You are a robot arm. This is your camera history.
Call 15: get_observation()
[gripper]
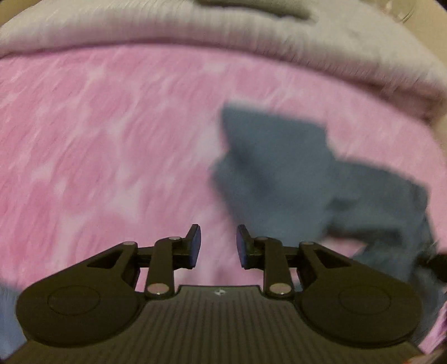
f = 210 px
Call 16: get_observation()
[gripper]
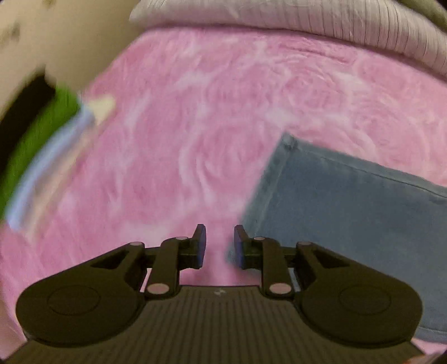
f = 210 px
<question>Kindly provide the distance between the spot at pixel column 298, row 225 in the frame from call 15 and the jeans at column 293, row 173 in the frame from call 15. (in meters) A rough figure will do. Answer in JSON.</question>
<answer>{"estimate_m": 0.08}</answer>
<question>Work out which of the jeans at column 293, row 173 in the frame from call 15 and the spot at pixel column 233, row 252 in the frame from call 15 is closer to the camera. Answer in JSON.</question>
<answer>{"estimate": "spot at pixel column 233, row 252 in the frame from call 15"}</answer>
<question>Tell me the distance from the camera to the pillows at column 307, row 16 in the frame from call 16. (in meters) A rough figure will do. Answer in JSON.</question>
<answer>{"estimate_m": 0.29}</answer>
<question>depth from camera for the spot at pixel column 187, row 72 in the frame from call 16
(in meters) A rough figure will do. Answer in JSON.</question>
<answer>{"estimate_m": 0.36}</answer>
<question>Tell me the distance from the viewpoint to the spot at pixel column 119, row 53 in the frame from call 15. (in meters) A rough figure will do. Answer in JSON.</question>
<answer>{"estimate_m": 0.39}</answer>
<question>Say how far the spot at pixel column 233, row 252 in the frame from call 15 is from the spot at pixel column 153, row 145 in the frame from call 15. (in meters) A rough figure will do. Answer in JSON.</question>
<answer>{"estimate_m": 0.19}</answer>
